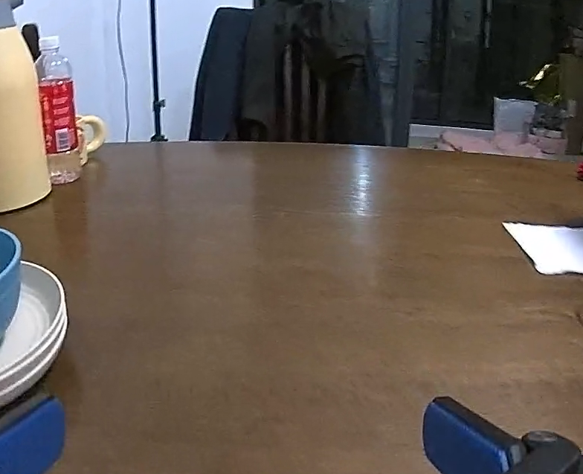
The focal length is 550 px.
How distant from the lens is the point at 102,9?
73.89 inches

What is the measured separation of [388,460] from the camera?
13.18 inches

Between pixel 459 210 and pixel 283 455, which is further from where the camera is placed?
pixel 459 210

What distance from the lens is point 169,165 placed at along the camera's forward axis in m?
0.894

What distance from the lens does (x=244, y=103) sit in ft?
5.190

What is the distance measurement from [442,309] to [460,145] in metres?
3.384

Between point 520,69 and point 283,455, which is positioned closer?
point 283,455

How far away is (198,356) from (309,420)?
111 mm

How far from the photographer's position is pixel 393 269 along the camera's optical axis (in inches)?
22.79

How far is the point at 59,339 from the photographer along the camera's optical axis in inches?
15.37

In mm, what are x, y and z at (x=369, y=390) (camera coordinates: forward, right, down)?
(401, 59, 114)

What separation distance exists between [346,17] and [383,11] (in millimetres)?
880

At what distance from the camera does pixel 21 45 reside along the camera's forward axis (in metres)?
0.664

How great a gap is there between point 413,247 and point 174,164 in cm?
44.8

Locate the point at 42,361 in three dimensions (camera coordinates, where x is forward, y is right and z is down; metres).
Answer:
(0.366, -0.181, 0.090)

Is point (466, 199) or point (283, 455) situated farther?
point (466, 199)

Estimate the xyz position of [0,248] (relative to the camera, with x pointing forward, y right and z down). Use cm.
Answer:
(39.5, -23.0, 0.7)

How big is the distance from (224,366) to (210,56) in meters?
1.306

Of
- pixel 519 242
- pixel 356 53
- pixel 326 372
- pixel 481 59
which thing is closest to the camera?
pixel 326 372

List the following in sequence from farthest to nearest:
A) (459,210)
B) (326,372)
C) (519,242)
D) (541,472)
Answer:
(459,210) → (519,242) → (326,372) → (541,472)

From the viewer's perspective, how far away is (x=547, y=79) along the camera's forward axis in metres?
3.975

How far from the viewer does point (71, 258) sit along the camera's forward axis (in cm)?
58.1

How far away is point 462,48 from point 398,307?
3.888m
